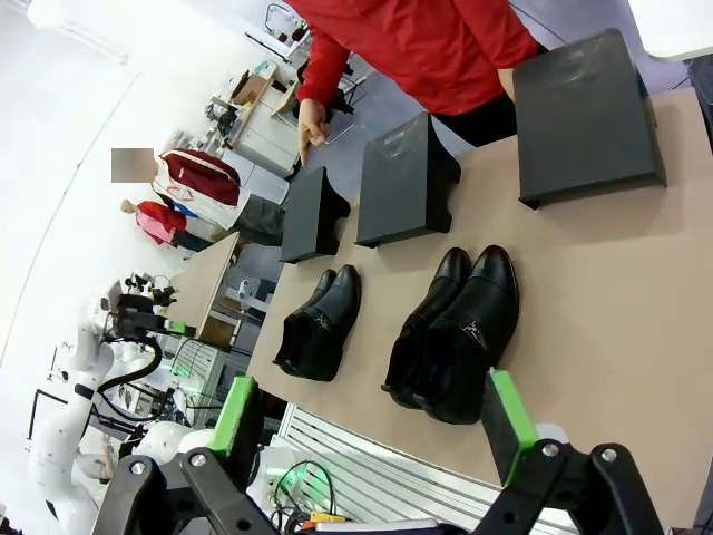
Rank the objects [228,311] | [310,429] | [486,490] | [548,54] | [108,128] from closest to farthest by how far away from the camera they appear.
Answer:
[548,54], [486,490], [310,429], [228,311], [108,128]

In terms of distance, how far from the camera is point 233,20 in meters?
4.374

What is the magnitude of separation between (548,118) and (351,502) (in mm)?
851

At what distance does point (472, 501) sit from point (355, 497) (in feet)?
1.040

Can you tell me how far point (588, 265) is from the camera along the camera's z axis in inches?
18.96

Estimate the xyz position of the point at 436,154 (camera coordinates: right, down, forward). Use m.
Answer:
(0.151, -0.233, 0.746)

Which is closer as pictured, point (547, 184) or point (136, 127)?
point (547, 184)

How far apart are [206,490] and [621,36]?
0.663 metres

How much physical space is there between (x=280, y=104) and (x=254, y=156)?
0.738m

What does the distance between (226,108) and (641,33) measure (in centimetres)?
493.7

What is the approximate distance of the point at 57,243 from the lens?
385.3 centimetres

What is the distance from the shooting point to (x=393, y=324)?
75.7cm

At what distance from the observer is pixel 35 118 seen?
12.157 feet

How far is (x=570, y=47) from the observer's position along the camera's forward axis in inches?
19.16

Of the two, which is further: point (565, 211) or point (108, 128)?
point (108, 128)

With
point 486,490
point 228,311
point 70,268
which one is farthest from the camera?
point 70,268

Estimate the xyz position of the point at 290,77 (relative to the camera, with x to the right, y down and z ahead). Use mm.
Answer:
(-869, -2553, 4746)

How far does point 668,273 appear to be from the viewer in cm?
38.1

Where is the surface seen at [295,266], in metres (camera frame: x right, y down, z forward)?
(-0.190, -0.026, 1.231)

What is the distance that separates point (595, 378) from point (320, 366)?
21.31 inches

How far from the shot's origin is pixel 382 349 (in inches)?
29.73

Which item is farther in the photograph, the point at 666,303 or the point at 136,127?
the point at 136,127

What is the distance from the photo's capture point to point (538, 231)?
22.58 inches
